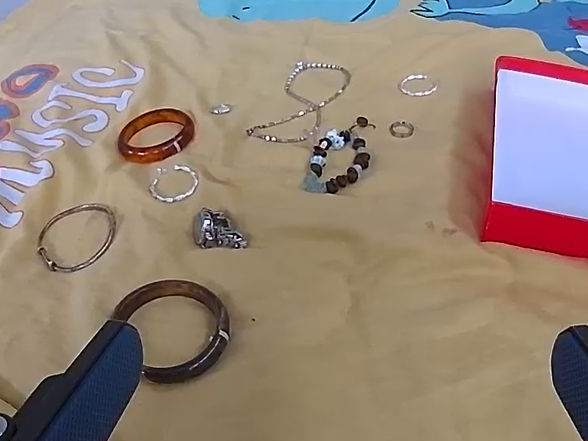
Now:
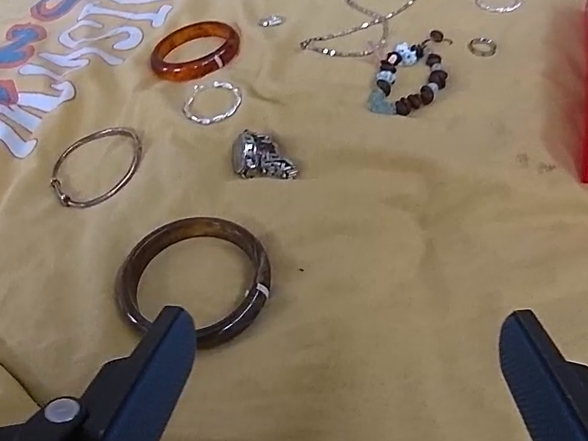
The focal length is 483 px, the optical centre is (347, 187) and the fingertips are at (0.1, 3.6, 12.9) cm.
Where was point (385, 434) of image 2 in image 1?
[327, 440]
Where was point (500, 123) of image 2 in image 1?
[413, 197]
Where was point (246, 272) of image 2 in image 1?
[209, 323]
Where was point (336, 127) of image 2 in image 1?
[279, 205]
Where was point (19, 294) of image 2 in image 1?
[20, 344]
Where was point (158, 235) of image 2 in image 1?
[137, 294]
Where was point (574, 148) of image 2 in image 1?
[474, 214]
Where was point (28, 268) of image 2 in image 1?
[26, 323]
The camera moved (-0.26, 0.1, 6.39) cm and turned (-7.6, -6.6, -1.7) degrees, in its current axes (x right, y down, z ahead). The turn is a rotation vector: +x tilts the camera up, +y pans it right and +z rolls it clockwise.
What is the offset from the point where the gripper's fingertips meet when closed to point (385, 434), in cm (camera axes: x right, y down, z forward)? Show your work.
Same point in image 1: (327, 440)
Lens distortion: too large to triangulate
Estimated depth ≈ 16.8 cm
Right of the camera ≈ 1.5 cm
Down from the camera ≈ 9.5 cm
From the fingertips = (right, down, depth) - fingertips = (1.5, 9.5, 16.8) - (0.1, 3.6, 12.9) = (1.4, 5.9, 3.9) cm
Would the fingertips close on that exact spot? no
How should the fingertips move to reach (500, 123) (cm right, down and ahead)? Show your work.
Same point in image 1: (413, 197)
Lens distortion: too large to triangulate
Estimated depth ≈ 27.6 cm
Right of the camera ≈ 9.2 cm
Down from the camera ≈ -3.8 cm
From the fingertips = (right, down, depth) - fingertips = (9.2, -3.8, 27.6) - (0.1, 3.6, 12.9) = (9.1, -7.4, 14.7) cm
Would the fingertips close on that exact spot? no
